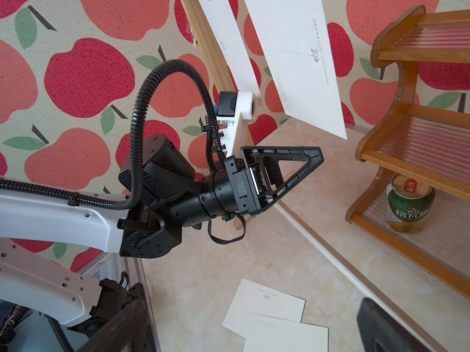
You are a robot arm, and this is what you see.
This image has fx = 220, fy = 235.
How far ahead, along the approach direction, is the green can seen at [409, 193] from the gripper fingers? (Unit: metres) Use a full sentence.
The axial distance from the jaws to the green can seen at [409, 193] is 0.238 meters.

lateral delta fingertips to the green can seen at [409, 193]
(Unit: metres) Use a full sentence.
The lateral move that lines the hand up with the green can seen at [409, 193] is 0.245 meters right.

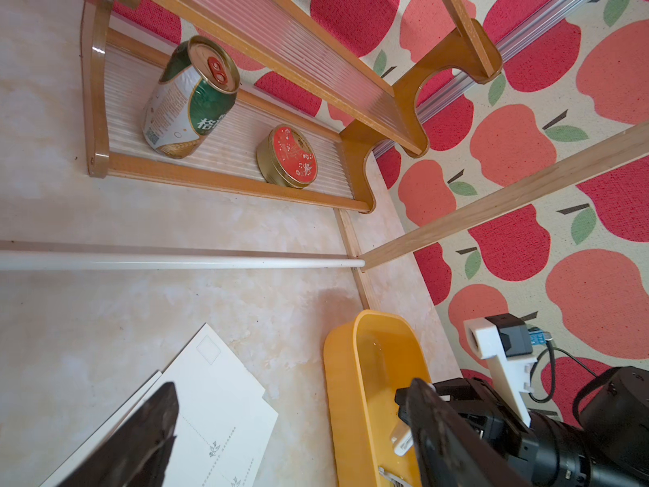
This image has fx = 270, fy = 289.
How far ahead, along the approach direction, is the green can seen at [195, 92] from the gripper fingers? (Unit: metres) Use a full sentence.
The axial distance from the jaws to the green can seen at [195, 92] is 0.209 meters.

lateral delta fingertips to the yellow tray seen at [374, 359]
(Unit: metres) Use a full sentence.
The lateral move that lines the hand up with the yellow tray seen at [374, 359] is 0.131 meters right.

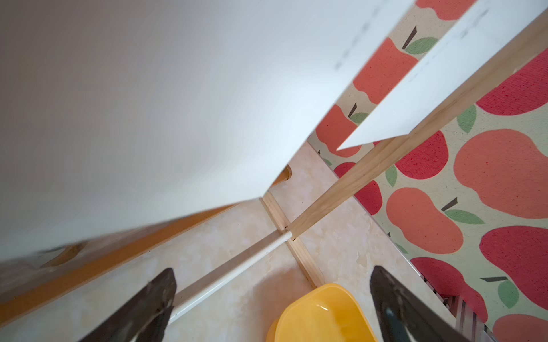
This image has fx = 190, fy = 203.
How far ahead, along the approach direction, is the yellow tray seen at [324, 316] from the gripper fingers? (Unit: metres) Use a full sentence.
The axial distance from the jaws to the yellow tray seen at [324, 316] is 0.127 meters.

lateral delta fingertips to the yellow tray seen at [324, 316]
(Unit: metres) Use a full sentence.
The lateral move that lines the hand up with the yellow tray seen at [324, 316] is 0.094 meters right.

